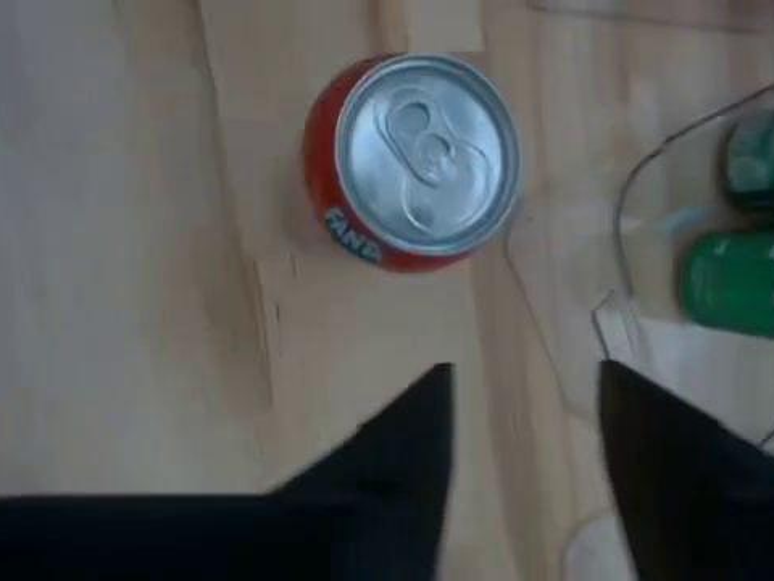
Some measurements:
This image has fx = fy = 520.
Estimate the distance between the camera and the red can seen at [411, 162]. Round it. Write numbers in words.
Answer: fourteen centimetres
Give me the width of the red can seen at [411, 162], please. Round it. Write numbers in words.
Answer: six centimetres
